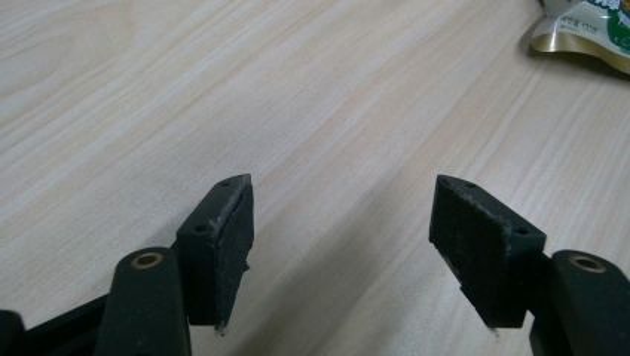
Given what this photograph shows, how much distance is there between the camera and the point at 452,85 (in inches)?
6.34

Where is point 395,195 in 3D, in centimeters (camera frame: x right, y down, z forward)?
(3.5, 0.8, 13.6)

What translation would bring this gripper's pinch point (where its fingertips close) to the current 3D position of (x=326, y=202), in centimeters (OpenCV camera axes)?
(-0.6, 0.4, 1.8)

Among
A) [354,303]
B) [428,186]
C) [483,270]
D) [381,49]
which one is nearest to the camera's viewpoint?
[483,270]

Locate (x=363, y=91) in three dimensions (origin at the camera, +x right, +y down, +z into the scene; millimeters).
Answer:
(24, -41, 153)

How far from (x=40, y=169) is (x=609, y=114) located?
266 millimetres

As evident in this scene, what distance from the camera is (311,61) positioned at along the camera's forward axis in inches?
6.08

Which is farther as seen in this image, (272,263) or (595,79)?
(595,79)

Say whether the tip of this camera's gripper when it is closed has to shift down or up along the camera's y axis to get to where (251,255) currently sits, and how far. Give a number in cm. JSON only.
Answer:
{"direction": "down", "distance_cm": 2.3}

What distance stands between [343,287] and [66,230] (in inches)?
4.05

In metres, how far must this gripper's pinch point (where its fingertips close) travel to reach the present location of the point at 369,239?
0.026

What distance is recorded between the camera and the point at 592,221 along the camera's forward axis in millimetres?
144

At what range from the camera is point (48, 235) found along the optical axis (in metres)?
0.113

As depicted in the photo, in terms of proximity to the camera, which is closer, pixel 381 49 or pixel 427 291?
pixel 427 291

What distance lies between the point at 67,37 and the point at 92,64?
0.061 ft

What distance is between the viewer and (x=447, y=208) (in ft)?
0.284

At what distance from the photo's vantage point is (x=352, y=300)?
11.9 cm

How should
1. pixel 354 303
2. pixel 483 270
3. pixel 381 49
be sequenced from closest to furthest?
pixel 483 270 < pixel 354 303 < pixel 381 49

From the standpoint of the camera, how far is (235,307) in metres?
0.113

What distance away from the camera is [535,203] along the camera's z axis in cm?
14.3

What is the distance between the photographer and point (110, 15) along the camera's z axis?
0.148 meters

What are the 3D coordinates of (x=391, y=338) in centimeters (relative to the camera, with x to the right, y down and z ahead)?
(2.8, 5.9, 11.6)

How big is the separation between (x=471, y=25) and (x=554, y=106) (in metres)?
0.062

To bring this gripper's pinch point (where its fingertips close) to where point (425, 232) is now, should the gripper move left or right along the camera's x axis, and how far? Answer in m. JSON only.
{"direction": "right", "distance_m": 0.035}

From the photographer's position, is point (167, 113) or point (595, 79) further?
point (595, 79)

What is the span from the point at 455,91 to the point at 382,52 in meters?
0.041

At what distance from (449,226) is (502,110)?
10.5cm
